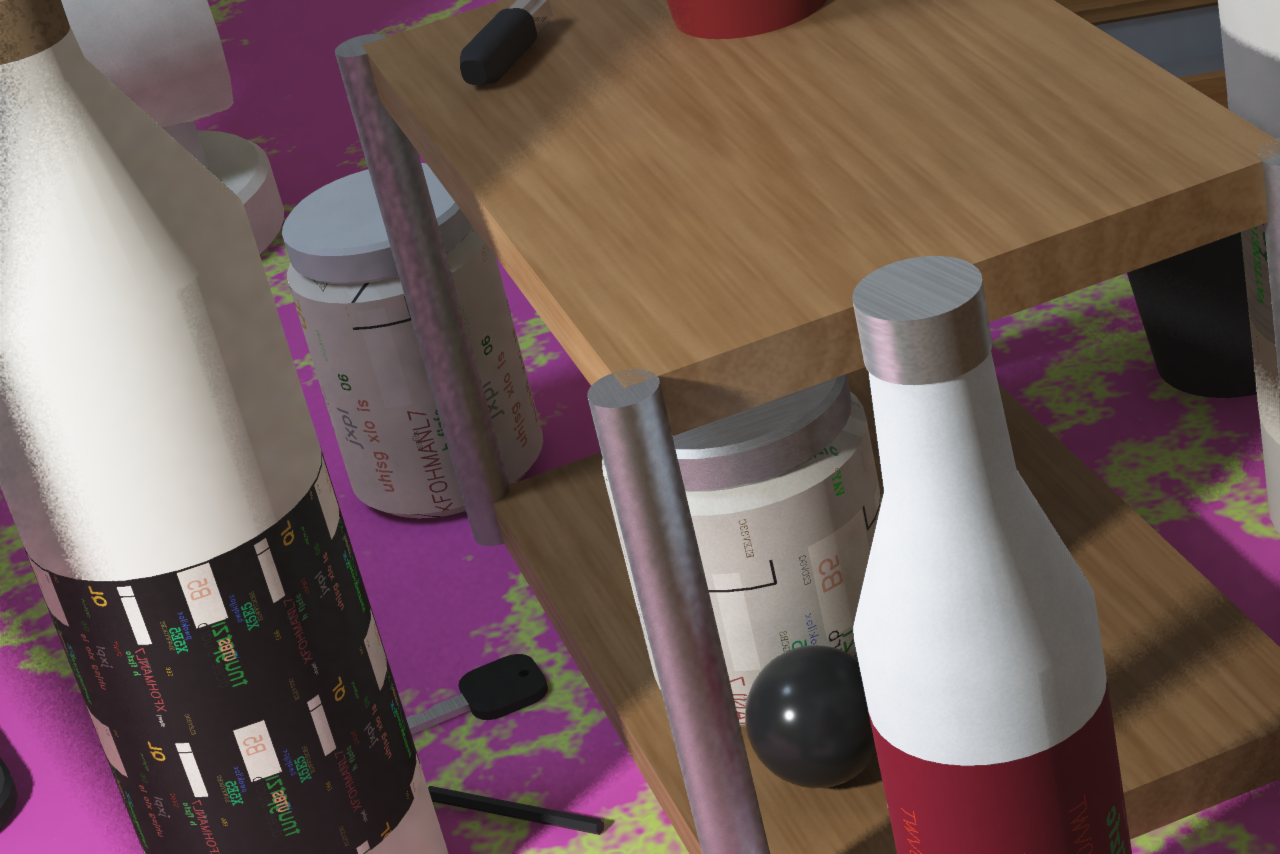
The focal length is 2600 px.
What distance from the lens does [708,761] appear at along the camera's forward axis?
69.2cm

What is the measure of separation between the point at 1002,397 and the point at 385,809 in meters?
0.307

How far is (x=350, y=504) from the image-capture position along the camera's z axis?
1.026m

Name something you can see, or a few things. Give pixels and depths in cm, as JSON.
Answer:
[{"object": "ball", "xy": [811, 717], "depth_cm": 76.2}, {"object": "key", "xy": [489, 692], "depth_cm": 89.1}]

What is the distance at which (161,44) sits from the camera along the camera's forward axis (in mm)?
1176

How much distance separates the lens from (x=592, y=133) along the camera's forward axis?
2.564ft

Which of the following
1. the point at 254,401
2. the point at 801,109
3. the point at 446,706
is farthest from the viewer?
the point at 446,706

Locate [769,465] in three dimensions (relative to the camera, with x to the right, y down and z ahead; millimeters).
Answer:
(38, 11, 768)

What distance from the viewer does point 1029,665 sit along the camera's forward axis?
616 millimetres

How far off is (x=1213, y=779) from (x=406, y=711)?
282mm

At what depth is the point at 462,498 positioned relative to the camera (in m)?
0.994

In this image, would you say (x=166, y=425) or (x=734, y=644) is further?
(x=734, y=644)

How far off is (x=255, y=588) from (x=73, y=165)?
0.422ft

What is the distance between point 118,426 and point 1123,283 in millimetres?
498

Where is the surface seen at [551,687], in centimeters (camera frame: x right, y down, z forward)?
(-3.0, 8.9, 89.2)

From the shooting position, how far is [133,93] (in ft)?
3.882

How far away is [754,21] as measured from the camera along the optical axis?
2.682ft

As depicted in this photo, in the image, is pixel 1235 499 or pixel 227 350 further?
pixel 1235 499
